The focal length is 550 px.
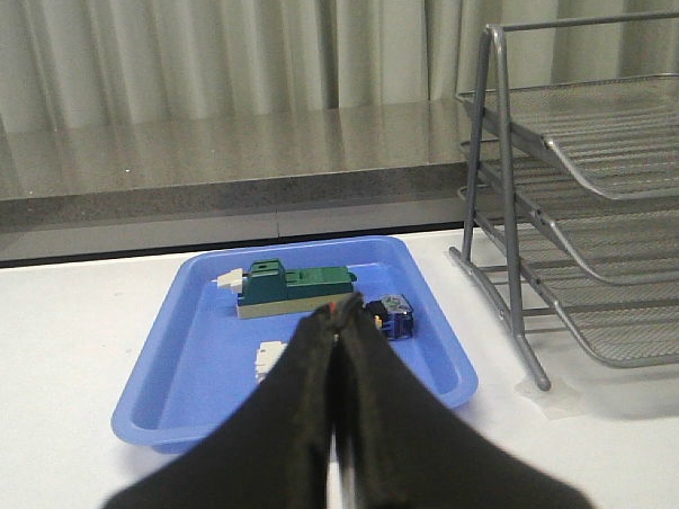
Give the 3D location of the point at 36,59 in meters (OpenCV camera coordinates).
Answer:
(-0.669, -0.431, 1.201)

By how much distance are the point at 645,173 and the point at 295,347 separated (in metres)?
0.392

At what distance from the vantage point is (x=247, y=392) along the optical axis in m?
0.454

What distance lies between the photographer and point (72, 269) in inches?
28.21

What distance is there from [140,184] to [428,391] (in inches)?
28.12

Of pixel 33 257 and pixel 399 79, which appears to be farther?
pixel 399 79

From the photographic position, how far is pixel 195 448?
0.238ft

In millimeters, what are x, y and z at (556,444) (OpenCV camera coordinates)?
(147, 128, 385)

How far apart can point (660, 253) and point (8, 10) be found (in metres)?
1.284

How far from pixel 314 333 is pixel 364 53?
48.44 inches

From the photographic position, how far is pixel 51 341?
55.5 centimetres

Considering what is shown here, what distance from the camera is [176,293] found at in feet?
1.866

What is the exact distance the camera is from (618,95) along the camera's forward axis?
0.653 metres

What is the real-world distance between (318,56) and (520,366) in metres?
0.932

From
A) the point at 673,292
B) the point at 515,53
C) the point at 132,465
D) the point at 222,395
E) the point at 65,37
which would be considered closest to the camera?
the point at 132,465

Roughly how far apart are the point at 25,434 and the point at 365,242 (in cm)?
38.5

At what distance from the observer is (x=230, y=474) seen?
66 mm

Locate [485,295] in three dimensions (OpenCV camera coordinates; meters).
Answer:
(0.152, 0.042, 0.580)

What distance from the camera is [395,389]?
0.284ft

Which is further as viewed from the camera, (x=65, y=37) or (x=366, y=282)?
(x=65, y=37)

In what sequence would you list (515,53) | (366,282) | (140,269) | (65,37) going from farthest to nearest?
1. (515,53)
2. (65,37)
3. (140,269)
4. (366,282)

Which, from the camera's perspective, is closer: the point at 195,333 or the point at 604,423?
the point at 604,423

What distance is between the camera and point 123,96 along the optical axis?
1.238 metres
